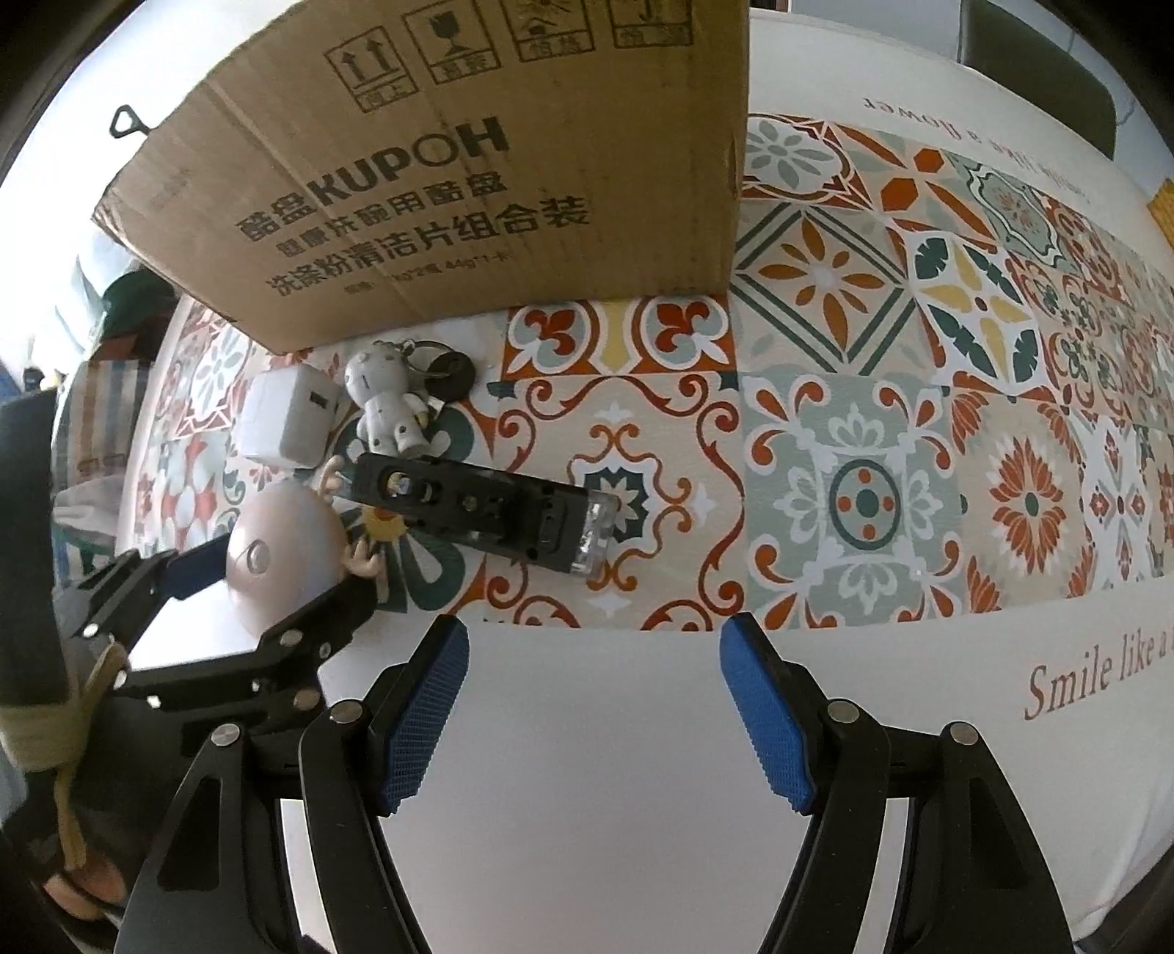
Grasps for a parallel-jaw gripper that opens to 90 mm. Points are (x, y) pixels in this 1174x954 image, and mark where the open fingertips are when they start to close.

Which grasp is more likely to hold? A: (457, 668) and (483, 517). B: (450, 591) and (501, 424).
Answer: B

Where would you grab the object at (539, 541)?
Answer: [[482, 586], [514, 440]]

